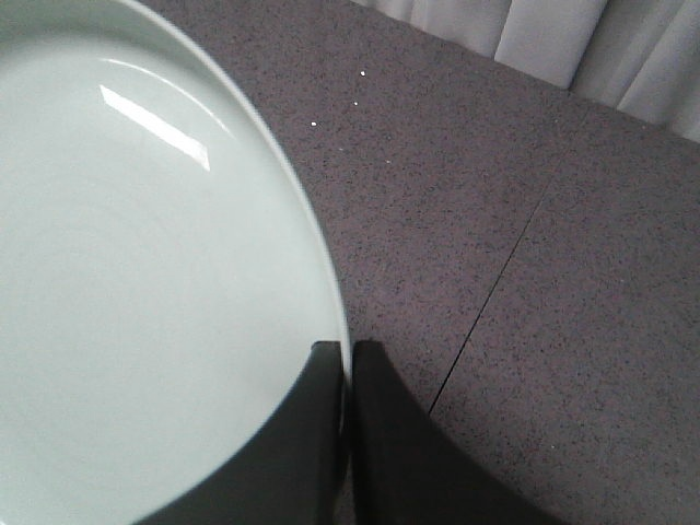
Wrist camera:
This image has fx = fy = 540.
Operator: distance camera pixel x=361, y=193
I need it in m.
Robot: ~0.557 m
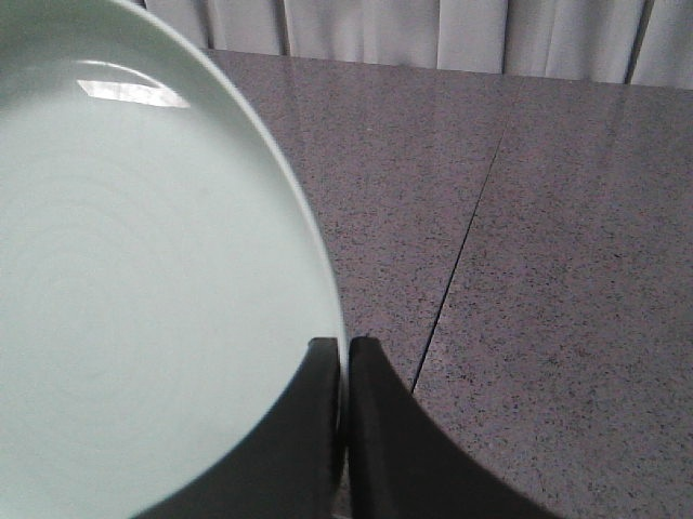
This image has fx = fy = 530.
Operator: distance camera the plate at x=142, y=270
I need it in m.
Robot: ~0.146 m
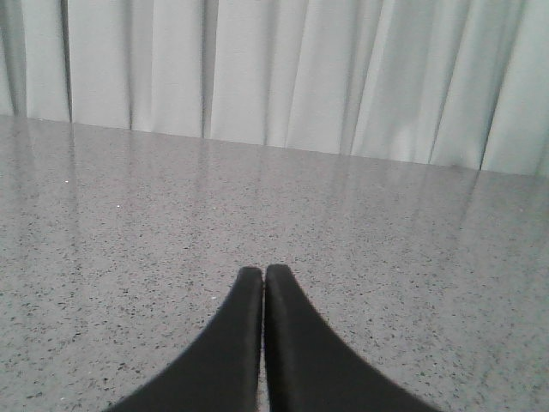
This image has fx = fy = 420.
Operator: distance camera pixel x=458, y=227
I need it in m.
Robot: ~0.508 m
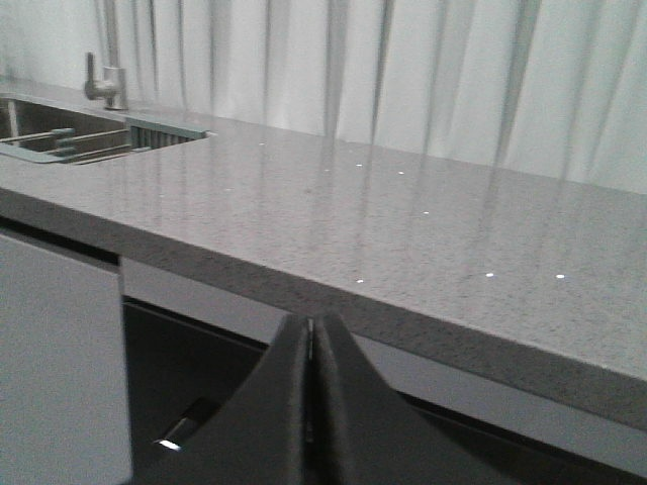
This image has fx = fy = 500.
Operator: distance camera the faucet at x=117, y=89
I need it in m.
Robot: ~1.204 m
